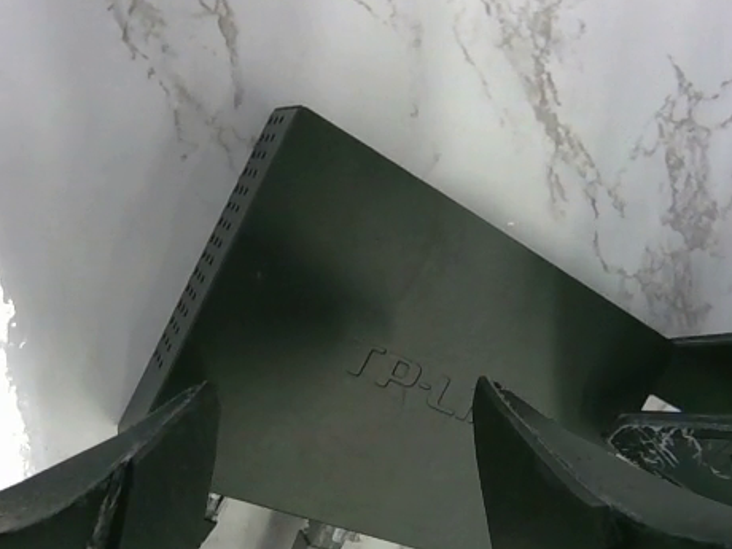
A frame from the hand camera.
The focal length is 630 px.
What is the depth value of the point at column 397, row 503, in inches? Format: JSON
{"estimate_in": 7.3}
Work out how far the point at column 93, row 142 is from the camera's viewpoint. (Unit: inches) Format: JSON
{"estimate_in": 6.1}
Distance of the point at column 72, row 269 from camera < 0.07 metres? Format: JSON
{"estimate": false}
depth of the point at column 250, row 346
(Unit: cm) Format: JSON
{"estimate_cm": 15.6}
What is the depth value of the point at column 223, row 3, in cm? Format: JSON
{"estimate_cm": 16.2}
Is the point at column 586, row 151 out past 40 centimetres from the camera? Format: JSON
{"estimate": false}
